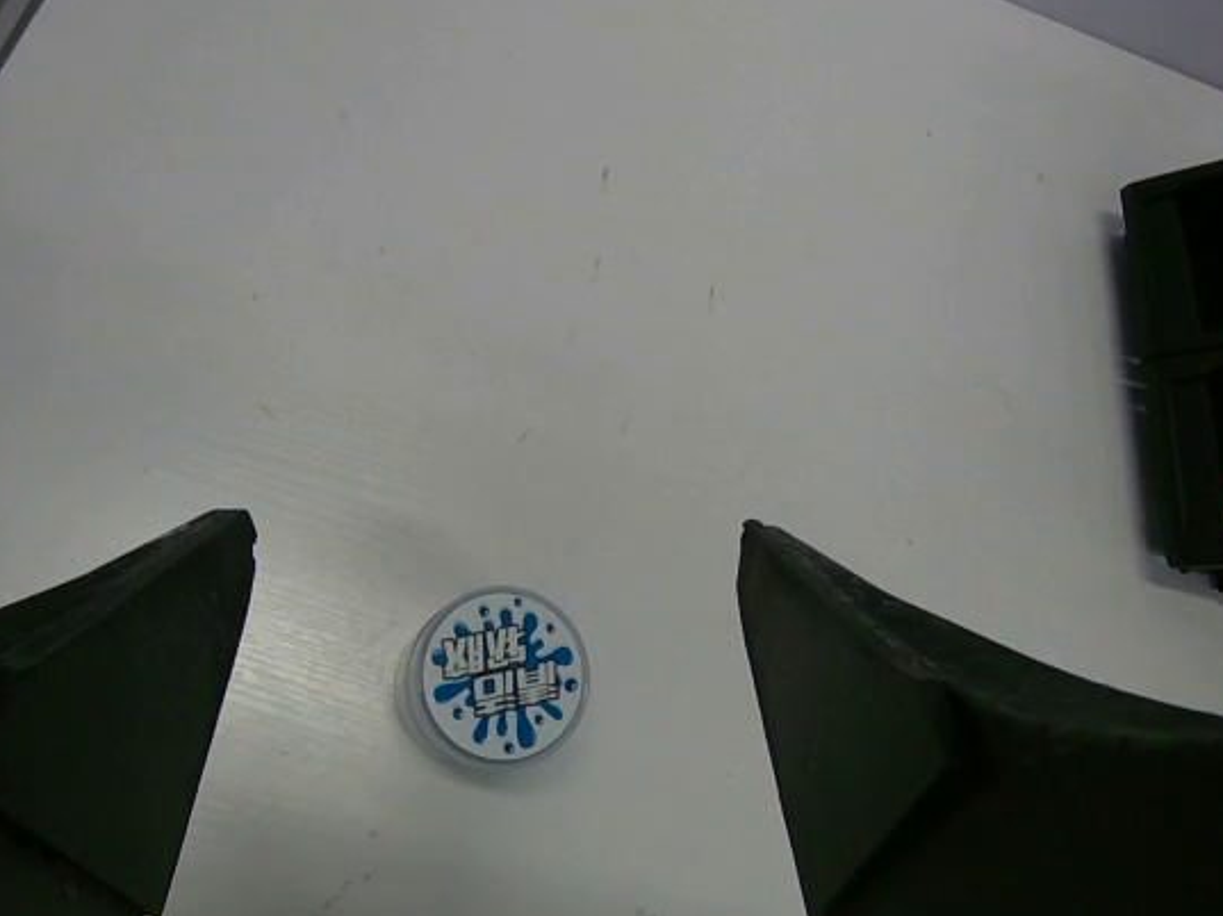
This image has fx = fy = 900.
- Does the roll fit in 8 cm of space side to side?
A) Yes
B) No
- A) Yes
